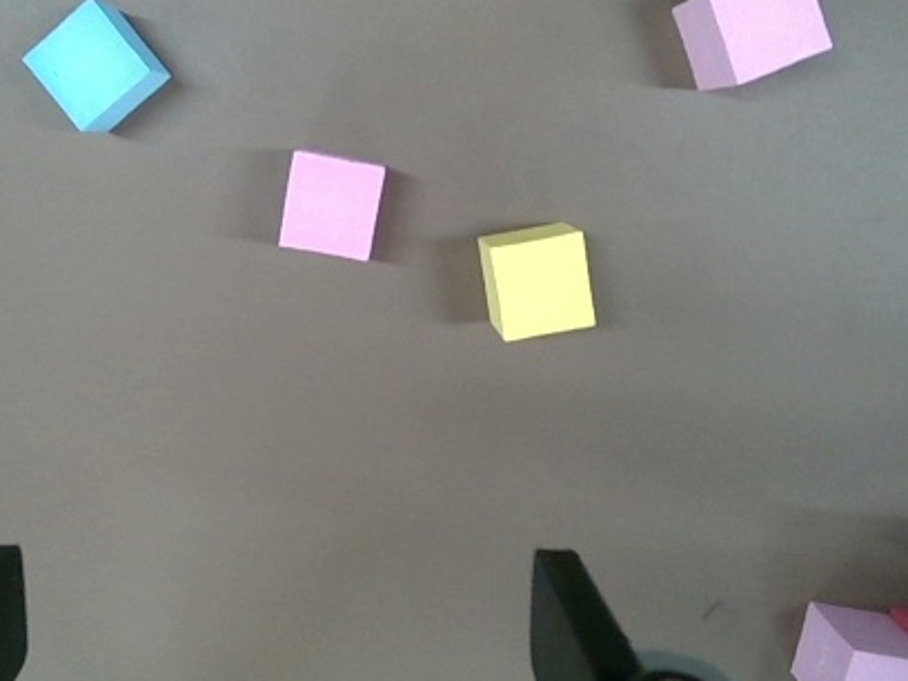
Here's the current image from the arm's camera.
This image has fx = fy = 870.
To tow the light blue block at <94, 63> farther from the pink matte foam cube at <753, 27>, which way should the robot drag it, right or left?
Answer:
Left
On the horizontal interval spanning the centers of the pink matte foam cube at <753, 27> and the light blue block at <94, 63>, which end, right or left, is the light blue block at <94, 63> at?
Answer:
Left
